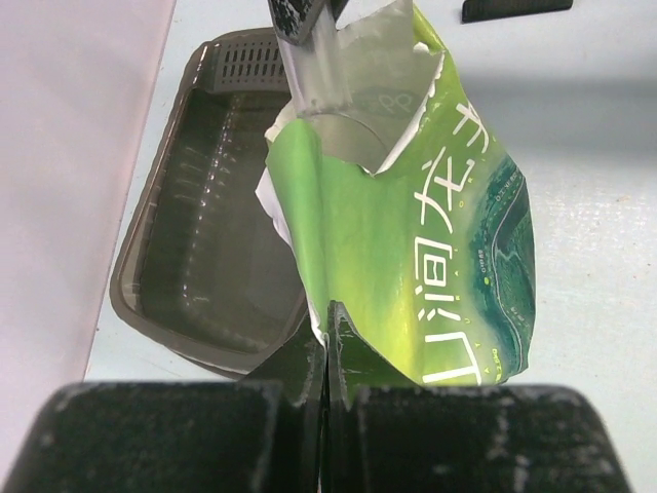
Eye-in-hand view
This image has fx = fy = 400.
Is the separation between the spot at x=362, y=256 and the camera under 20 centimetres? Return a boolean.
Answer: true
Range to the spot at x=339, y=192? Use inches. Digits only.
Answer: 6.2
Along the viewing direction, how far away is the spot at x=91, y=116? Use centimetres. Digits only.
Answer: 51.4
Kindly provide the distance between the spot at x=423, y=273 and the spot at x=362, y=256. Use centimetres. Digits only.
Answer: 4.4
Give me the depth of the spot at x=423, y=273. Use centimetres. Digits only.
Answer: 19.5
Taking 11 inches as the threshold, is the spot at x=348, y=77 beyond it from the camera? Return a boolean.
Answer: false
